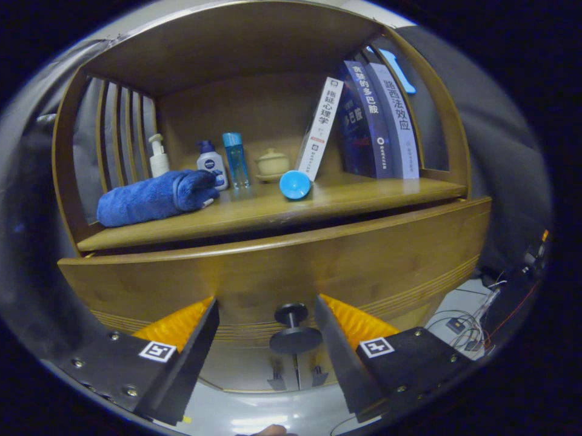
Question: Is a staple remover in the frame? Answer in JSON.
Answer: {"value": false}

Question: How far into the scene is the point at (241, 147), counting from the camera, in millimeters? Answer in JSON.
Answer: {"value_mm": 389}

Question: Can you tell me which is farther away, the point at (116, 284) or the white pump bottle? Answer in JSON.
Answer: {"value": "white pump bottle"}

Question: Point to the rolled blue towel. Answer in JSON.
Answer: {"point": [154, 197]}

